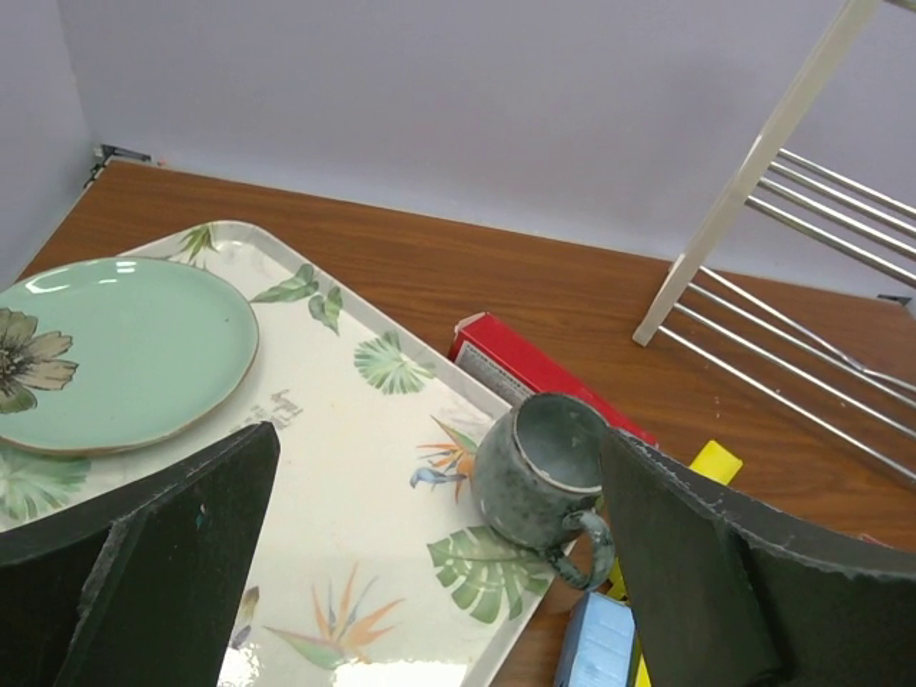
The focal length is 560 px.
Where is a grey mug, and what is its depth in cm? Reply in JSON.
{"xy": [536, 478], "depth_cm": 34.5}
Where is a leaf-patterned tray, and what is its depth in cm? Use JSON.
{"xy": [382, 583], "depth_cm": 36.0}
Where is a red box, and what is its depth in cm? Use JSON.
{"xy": [504, 361], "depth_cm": 47.3}
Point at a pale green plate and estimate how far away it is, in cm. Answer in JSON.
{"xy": [122, 349], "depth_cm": 42.2}
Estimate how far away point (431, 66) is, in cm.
59.6
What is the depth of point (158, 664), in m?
0.090
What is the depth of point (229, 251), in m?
0.544
